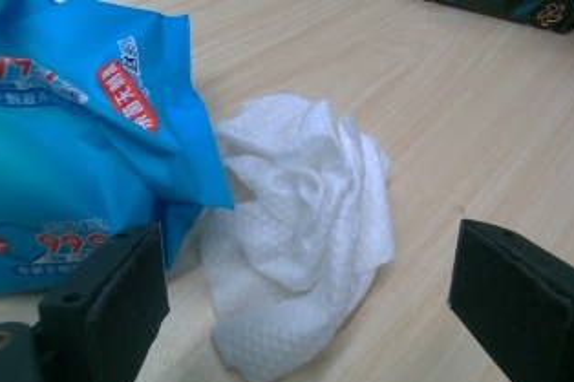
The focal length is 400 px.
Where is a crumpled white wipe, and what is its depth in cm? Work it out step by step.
Location: (298, 229)
Endpoints: (202, 244), (392, 232)
Size in the image = √((392 − 202)² + (244 − 232)²) = 190 px
Actual size ≈ 7.5 cm
Depth = focal length × actual size ÷ size in the image = 400 × 7.5 ÷ 190 = 15.8 cm
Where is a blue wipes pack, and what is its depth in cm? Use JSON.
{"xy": [21, 147], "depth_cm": 10.7}
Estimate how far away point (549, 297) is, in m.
0.068
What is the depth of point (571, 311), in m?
0.063
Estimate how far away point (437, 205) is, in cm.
18.8
